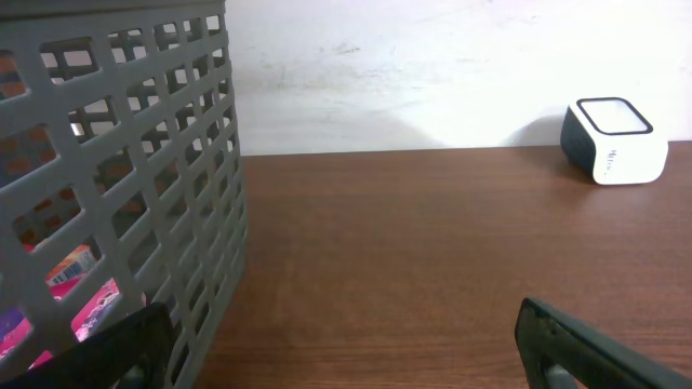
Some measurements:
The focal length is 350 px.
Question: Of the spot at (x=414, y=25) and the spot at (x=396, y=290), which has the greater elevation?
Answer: spot at (x=414, y=25)

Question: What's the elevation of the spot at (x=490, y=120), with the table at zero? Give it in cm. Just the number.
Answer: 4.1

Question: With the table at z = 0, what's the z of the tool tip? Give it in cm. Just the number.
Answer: 17.0

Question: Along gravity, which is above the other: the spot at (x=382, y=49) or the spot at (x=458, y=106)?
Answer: spot at (x=382, y=49)

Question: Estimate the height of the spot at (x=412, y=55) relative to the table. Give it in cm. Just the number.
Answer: 15.2

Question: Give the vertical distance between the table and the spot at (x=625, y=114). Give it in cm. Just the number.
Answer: 7.5

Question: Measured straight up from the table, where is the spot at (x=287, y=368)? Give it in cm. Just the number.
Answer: 0.0

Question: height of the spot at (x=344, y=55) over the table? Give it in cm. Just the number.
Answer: 15.8

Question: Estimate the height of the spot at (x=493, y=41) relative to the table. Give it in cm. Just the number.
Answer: 16.6

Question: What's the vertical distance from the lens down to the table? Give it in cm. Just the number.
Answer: 24.7

